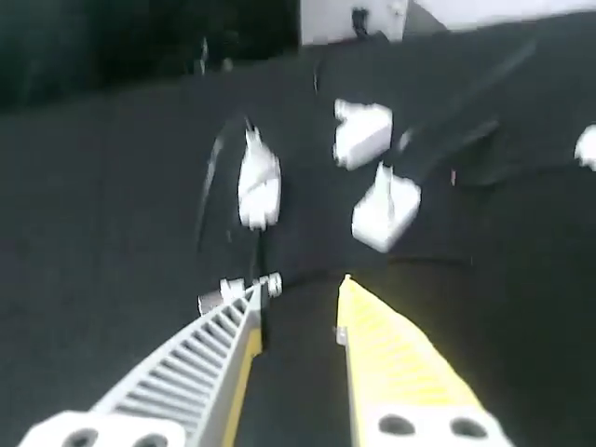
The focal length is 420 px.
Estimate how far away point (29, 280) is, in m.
0.288
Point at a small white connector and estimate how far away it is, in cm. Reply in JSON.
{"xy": [363, 137], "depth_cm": 33.1}
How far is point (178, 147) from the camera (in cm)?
36.1
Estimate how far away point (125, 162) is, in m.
0.353
